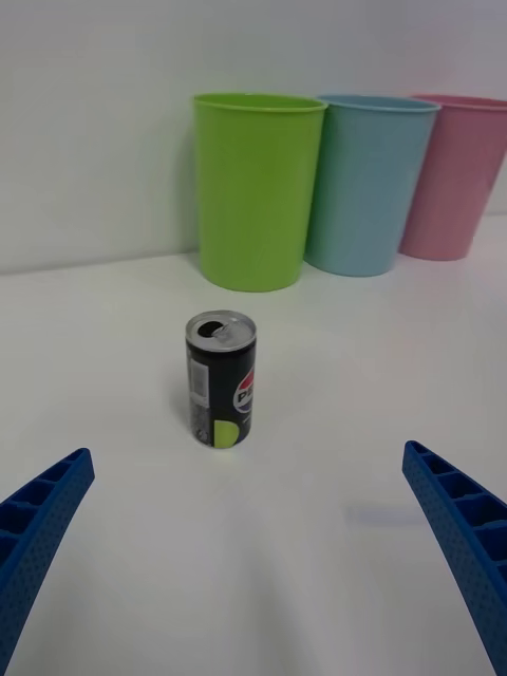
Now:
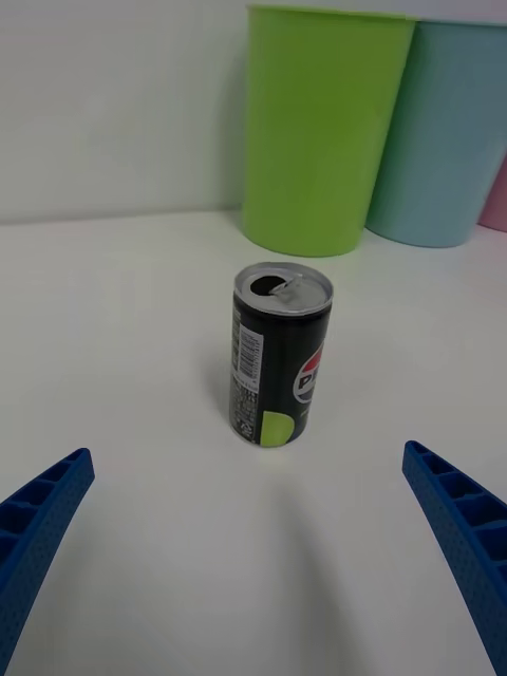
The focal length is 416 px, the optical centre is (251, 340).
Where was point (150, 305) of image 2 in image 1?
[124, 342]
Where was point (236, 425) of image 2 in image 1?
[195, 432]
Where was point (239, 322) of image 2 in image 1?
[190, 357]
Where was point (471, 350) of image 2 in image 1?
[383, 362]
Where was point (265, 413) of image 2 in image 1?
[216, 422]
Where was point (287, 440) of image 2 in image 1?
[235, 442]
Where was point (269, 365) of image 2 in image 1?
[214, 387]
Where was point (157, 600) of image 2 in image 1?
[141, 559]
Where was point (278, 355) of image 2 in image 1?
[219, 379]
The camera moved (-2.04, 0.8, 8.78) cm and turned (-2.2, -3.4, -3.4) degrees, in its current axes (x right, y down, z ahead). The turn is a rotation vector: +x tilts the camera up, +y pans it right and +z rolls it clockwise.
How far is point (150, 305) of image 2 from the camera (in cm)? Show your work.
Match in image 1: (124, 342)
Lens distortion: small
Without the rotation = (124, 342) rotated by (2.2, 3.4, 3.4) degrees = (151, 319)
Disparity in y = 319 - 305 = 14 px
Pixels from centre = 319 - 340 = -21 px
Depth = (focal length * move down - pixels from centre * move ahead) / disparity = (416 * 0.8 - (-21) * 8.78) / 14 = (332.8 - (-184.38)) / 14 = 517.18 / 14 = 36.9 cm
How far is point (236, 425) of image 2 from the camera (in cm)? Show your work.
Match in image 1: (195, 432)
Lens distortion: small
Without the rotation = (195, 432) rotated by (2.2, 3.4, 3.4) degrees = (215, 412)
Disparity in x = 215 - 236 = -21 px
Pixels from centre = 215 - 251 = -36 px
Depth = (focal length * move right - pixels from centre * move ahead) / disparity = (416 * (-2.04) - (-36) * 8.78) / (-21) = (-848.64 - (-316.08)) / (-21) = -532.56 / (-21) = 25.4 cm
